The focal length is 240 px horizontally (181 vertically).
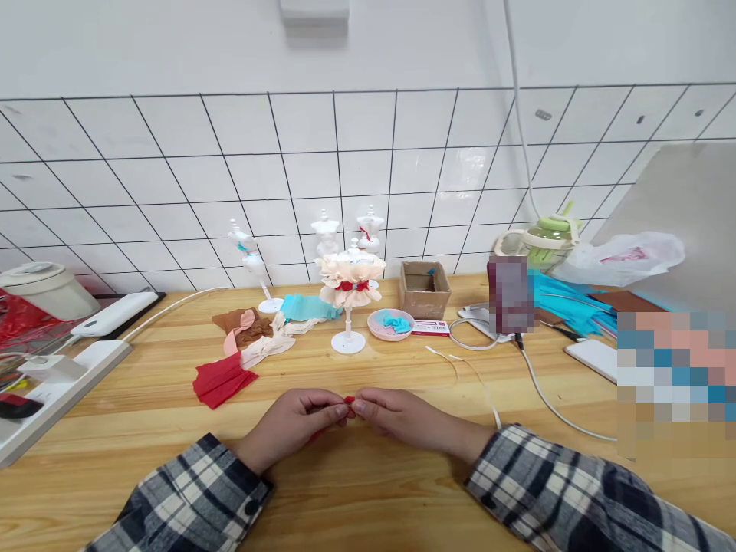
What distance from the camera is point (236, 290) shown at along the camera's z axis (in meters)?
0.614

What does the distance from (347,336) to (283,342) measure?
0.384 feet

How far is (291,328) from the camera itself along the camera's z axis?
462mm

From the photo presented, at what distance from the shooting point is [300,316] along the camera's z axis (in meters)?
0.498

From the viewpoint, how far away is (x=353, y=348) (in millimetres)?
430

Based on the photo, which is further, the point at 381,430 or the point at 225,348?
the point at 225,348

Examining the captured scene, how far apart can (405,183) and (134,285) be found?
733 millimetres

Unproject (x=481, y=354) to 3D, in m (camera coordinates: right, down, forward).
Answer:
(0.196, 0.180, 0.427)

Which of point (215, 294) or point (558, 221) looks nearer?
point (558, 221)

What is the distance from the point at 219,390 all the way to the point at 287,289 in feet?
1.114

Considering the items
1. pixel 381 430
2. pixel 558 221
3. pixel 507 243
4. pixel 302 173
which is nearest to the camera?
pixel 381 430

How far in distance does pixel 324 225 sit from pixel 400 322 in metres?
0.296

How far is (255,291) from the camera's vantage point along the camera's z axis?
619 mm

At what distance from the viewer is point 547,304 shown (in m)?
0.529

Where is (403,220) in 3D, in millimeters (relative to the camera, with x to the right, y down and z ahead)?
(95, -202, 669)

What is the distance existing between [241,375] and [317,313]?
0.663ft

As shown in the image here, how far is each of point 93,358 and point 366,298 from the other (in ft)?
1.566

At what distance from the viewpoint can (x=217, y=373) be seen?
0.345m

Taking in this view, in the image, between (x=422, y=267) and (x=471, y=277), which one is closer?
(x=422, y=267)

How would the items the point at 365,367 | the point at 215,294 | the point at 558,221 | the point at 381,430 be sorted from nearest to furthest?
the point at 381,430, the point at 365,367, the point at 558,221, the point at 215,294

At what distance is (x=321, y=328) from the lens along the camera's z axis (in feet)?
1.560

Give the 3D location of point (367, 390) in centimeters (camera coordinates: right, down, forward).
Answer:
(-0.2, 19.1, 29.9)

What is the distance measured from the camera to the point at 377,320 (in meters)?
0.482
